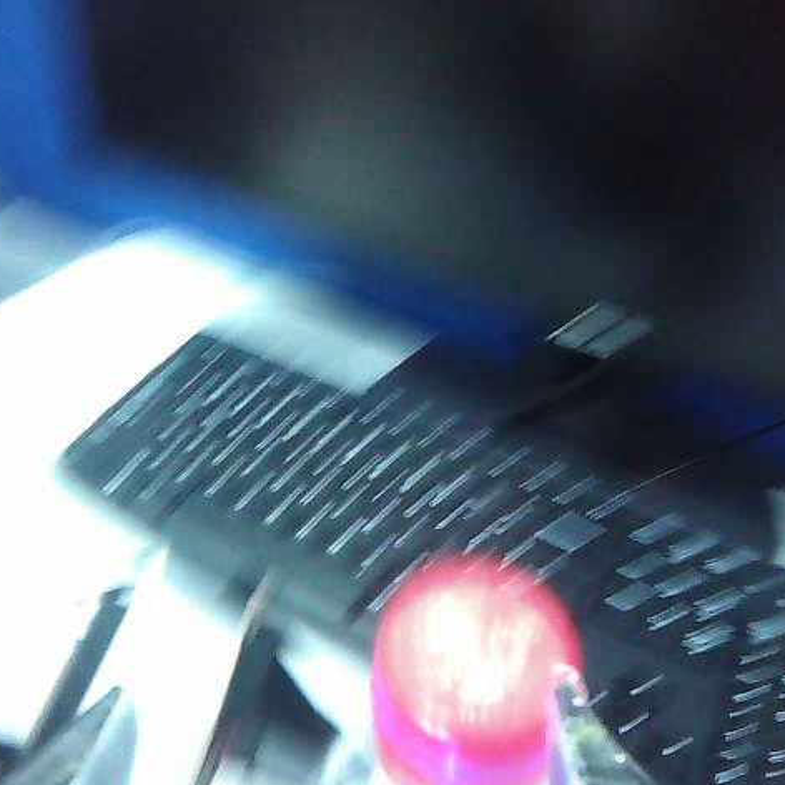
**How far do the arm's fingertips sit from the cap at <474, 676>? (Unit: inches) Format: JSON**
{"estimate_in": 1.2}

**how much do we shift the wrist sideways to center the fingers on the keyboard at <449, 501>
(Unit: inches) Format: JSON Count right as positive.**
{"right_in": 1.0}

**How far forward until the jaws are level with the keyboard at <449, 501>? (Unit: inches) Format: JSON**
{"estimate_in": 10.1}

